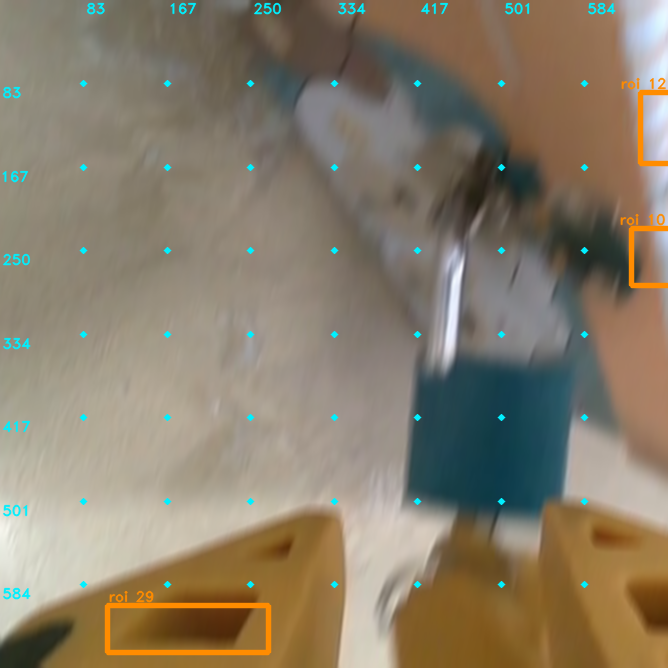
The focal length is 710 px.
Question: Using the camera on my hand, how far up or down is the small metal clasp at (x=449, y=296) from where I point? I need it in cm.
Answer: Up by 2.4 cm

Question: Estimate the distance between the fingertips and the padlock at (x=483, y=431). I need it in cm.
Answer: Approximately 1.7 cm

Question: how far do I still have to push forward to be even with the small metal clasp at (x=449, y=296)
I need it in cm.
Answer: Approximately 2.4 cm

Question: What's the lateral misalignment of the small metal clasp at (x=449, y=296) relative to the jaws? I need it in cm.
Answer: Right by 0.2 cm

